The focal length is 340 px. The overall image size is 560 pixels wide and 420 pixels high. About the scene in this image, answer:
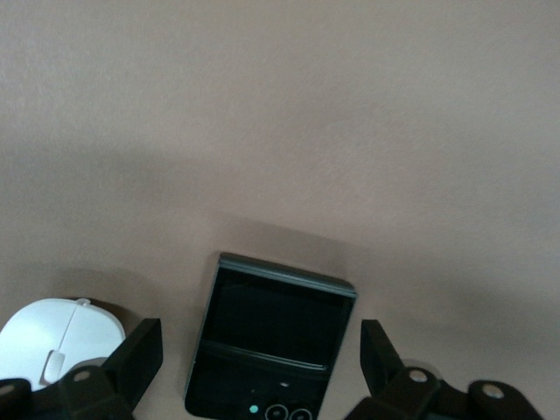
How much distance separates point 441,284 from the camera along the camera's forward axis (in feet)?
0.61

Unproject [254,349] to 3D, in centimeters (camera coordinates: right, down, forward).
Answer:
(-1.4, 6.6, 16.5)

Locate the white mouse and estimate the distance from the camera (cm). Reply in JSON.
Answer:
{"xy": [54, 343], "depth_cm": 14.9}

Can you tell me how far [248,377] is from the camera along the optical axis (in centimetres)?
16.7

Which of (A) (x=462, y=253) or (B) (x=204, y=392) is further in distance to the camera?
(A) (x=462, y=253)

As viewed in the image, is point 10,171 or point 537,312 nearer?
point 10,171

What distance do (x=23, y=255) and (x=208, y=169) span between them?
97mm

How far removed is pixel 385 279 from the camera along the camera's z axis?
18.3cm

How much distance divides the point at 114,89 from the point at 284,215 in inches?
3.93

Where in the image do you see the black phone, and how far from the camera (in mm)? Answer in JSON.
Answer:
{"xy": [271, 345], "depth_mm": 166}

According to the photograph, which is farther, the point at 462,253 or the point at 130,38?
the point at 462,253

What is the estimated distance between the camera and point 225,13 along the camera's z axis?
0.518 feet

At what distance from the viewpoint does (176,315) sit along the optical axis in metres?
0.17

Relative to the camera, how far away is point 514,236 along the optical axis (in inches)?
7.44

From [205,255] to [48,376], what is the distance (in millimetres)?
84

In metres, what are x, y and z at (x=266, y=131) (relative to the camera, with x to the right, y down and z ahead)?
(-0.008, -0.040, 0.166)

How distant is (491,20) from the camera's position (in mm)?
173

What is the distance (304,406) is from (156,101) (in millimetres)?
167

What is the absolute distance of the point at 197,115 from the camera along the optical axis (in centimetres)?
16.2
